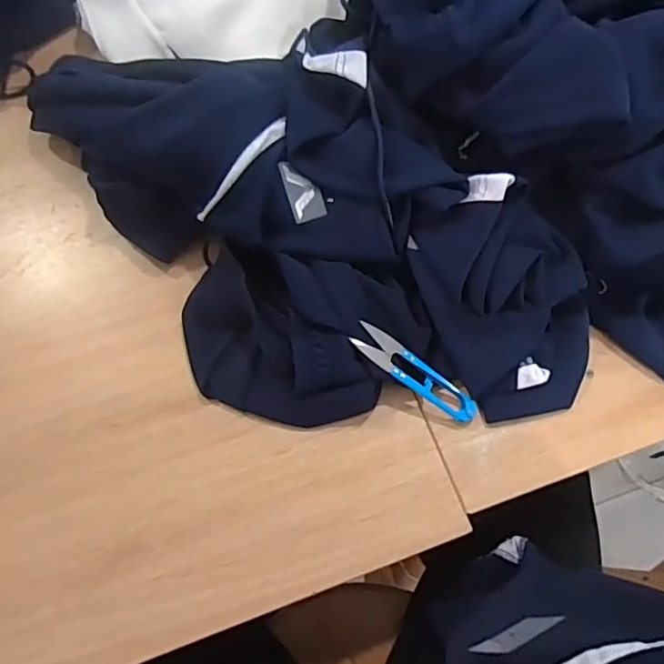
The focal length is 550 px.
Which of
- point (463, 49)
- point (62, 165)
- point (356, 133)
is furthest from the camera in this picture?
point (62, 165)

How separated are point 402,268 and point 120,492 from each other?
300 millimetres

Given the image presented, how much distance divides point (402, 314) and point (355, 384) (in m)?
0.073

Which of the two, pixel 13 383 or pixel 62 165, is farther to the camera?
pixel 62 165

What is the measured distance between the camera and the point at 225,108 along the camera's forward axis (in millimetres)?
465

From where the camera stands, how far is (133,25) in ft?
1.799

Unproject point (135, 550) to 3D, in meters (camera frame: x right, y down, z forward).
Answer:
(-0.156, 0.174, 0.435)

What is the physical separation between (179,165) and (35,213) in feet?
0.598

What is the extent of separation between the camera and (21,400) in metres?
0.480

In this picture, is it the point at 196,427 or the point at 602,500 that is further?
the point at 602,500

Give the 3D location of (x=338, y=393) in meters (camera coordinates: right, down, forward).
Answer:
(0.006, 0.050, 0.442)

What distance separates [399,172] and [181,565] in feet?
1.168

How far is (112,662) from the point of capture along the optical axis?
15.93 inches

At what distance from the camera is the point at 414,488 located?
1.452 ft

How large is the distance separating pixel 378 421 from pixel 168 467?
0.180 m

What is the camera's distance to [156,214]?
503 mm

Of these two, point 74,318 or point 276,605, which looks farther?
point 74,318

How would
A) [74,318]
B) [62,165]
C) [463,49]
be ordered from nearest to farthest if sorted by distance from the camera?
[463,49] < [74,318] < [62,165]

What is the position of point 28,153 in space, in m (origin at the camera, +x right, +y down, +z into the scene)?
(-0.321, -0.189, 0.578)

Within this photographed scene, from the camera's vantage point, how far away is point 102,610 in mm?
418

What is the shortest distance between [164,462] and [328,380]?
0.158 metres

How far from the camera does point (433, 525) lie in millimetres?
433

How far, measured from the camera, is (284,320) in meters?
0.457
